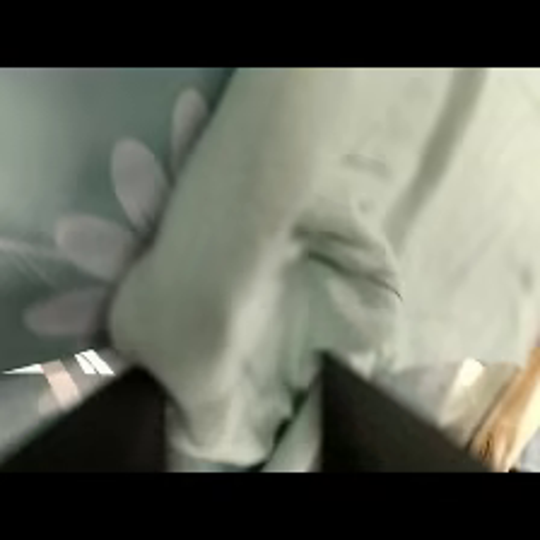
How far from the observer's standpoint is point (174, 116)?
0.472ft

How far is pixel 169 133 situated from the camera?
14.6cm

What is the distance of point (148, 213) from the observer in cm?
15.5

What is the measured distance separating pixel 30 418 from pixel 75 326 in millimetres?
30

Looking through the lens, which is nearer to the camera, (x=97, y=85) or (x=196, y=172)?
(x=97, y=85)

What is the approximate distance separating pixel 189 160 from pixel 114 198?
2.4cm

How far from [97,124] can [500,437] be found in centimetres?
71.0

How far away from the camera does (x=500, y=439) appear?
0.71m

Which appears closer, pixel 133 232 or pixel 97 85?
pixel 97 85

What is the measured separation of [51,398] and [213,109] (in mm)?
92

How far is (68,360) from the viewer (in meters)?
0.16

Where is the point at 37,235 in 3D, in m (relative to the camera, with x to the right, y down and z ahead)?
(-0.050, -0.010, 0.134)

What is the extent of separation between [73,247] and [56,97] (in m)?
0.04

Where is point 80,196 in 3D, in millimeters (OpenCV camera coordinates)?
(-40, -20, 137)

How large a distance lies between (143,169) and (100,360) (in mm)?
59

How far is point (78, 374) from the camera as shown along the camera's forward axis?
0.17 m

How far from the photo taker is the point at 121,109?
132mm

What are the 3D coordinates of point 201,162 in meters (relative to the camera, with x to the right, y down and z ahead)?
(-0.014, -0.032, 0.159)

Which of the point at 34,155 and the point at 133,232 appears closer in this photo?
the point at 34,155

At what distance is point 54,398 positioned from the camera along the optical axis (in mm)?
164

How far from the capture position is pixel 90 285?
153 millimetres
